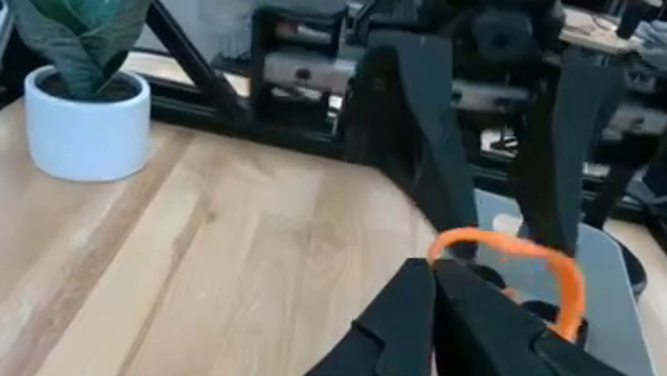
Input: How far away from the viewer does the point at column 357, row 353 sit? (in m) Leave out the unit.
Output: 0.067
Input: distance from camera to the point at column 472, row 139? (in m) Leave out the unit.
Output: 0.245
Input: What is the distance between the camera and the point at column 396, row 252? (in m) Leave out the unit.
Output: 0.488
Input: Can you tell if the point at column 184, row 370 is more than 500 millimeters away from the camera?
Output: No
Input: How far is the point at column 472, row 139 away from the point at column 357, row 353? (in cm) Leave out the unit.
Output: 19.3
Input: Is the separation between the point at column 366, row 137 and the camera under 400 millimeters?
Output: Yes
